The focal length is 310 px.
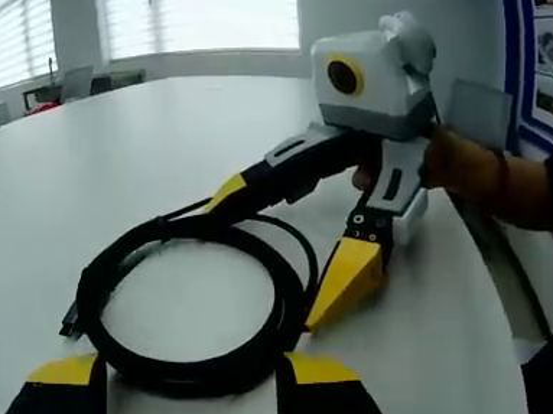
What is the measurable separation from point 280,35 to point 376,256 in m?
2.167

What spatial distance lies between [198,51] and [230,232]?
7.501 feet

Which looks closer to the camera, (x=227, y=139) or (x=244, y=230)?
(x=244, y=230)

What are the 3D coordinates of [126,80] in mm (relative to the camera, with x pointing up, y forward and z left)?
(1021, 2041, 1119)

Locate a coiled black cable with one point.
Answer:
(191, 305)

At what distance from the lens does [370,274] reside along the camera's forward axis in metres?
0.142

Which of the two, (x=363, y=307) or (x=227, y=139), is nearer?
(x=363, y=307)

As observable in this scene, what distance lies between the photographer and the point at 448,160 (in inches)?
8.13

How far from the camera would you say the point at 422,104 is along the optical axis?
0.178 m

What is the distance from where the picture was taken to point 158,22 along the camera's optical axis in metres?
2.025

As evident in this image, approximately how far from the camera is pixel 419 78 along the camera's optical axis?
0.568ft

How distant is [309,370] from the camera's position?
9.4 centimetres

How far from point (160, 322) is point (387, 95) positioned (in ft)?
0.596

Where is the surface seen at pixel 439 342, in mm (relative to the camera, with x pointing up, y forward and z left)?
(-72, 142, -96)

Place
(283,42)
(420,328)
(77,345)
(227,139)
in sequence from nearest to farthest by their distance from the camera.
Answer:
(77,345) < (420,328) < (227,139) < (283,42)

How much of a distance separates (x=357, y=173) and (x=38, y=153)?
0.488m

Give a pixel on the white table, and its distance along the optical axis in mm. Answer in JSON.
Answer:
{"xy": [176, 182], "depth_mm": 299}

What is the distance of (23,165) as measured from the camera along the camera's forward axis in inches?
13.68

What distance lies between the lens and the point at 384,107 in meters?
0.174
